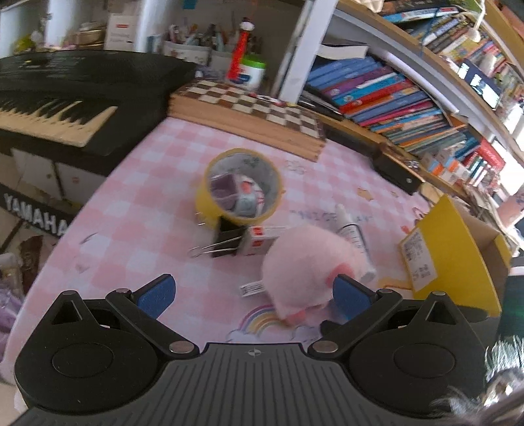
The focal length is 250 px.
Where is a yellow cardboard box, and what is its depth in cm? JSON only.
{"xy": [454, 253], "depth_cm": 23.1}
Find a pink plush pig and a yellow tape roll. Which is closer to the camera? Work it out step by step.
Pink plush pig: pixel (301, 266), depth ≈ 18.3 cm
Yellow tape roll: pixel (250, 163), depth ≈ 27.3 cm
Depths: 18.3 < 27.3
Closer to the camera: pink plush pig
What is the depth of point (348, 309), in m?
0.116
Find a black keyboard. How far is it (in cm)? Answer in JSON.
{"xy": [68, 104], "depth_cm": 32.7}
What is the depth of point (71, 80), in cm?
34.8
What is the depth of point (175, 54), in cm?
55.3
